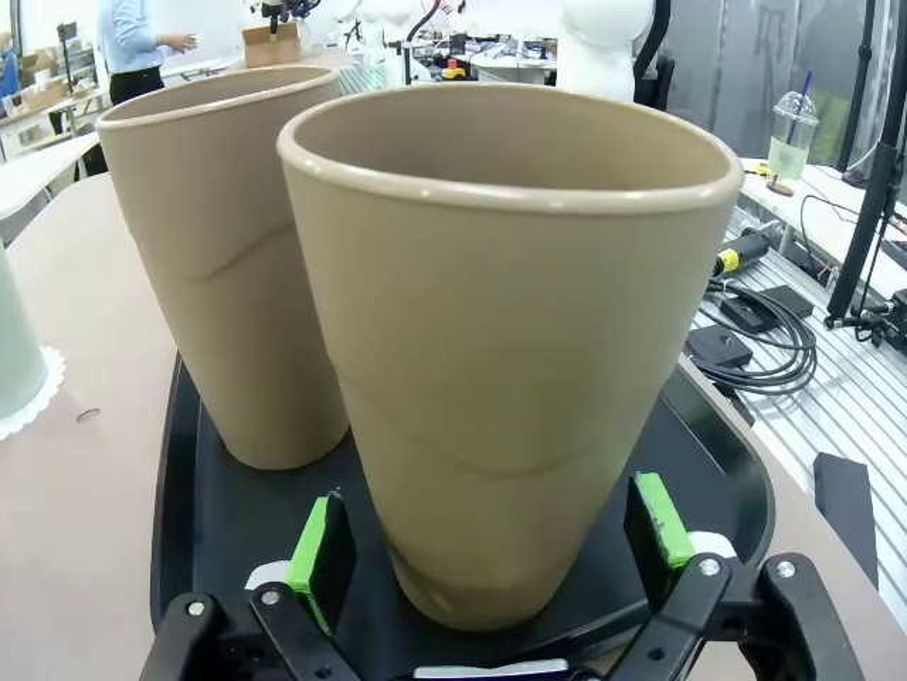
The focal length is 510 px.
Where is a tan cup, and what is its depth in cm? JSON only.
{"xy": [512, 241], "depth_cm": 6.2}
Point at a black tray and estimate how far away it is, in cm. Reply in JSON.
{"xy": [228, 517], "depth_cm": 19.5}
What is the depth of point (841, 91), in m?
2.030
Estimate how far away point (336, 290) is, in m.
0.079
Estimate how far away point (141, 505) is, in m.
0.197
